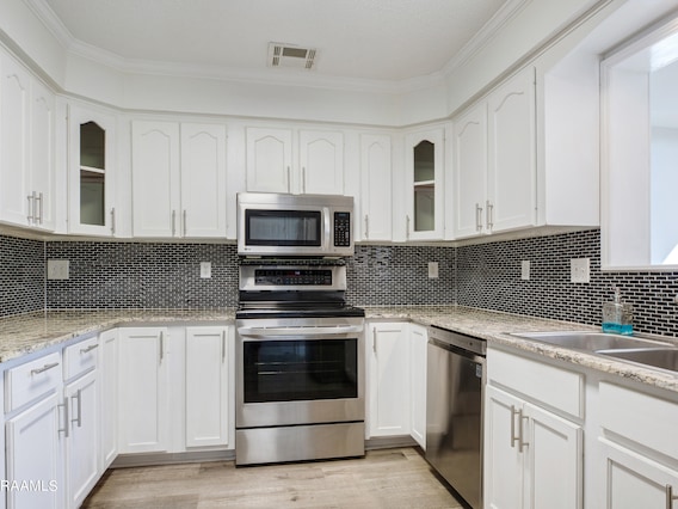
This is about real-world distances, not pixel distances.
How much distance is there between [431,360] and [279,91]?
6.58 feet

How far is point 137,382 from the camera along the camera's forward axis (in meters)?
2.45

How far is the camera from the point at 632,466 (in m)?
1.18

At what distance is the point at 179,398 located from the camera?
98.1 inches

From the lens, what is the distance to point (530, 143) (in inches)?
79.9

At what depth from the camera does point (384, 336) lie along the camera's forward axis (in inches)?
107

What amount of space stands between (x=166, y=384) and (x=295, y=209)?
1.33m

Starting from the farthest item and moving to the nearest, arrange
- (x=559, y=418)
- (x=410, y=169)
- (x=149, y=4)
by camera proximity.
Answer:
(x=410, y=169)
(x=149, y=4)
(x=559, y=418)

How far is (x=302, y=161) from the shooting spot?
115 inches

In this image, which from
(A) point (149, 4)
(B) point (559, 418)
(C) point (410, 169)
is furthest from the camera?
(C) point (410, 169)

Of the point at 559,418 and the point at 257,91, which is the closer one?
the point at 559,418

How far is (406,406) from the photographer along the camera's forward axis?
273 centimetres

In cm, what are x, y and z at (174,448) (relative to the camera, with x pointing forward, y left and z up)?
(248, 98, -115)

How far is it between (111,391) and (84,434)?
370 millimetres

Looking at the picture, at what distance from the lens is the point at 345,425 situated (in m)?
2.61

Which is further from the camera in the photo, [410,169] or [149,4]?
[410,169]

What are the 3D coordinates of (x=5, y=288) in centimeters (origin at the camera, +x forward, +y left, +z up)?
(236, 190, -19)

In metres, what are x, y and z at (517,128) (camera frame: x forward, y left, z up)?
(2.14, -0.90, 0.64)

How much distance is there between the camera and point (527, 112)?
2054mm

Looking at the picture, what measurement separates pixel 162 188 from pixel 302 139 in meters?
0.99

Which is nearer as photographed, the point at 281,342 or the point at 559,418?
the point at 559,418

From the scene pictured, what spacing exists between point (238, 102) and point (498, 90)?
1.64 meters

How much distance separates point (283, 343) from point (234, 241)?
0.83 metres
